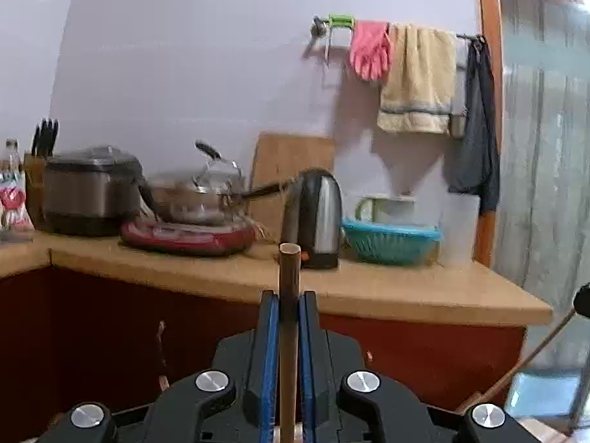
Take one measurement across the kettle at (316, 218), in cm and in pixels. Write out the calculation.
Real size ~ 13.3 cm
Edge pixels: (283, 216), (340, 220)
Apparent size = sqrt((340 - 283)**2 + (220 - 216)**2) = 57 px
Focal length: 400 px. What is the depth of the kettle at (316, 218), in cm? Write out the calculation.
Depth = focal length * real size / apparent size = 400 * 13.3 / 57 = 93.3 cm
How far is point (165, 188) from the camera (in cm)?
97.8
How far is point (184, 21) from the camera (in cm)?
135.9
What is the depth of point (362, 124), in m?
1.282
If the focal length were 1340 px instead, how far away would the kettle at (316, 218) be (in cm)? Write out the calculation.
Depth = focal length * real size / apparent size = 1340 * 13.3 / 57 = 312.7 cm
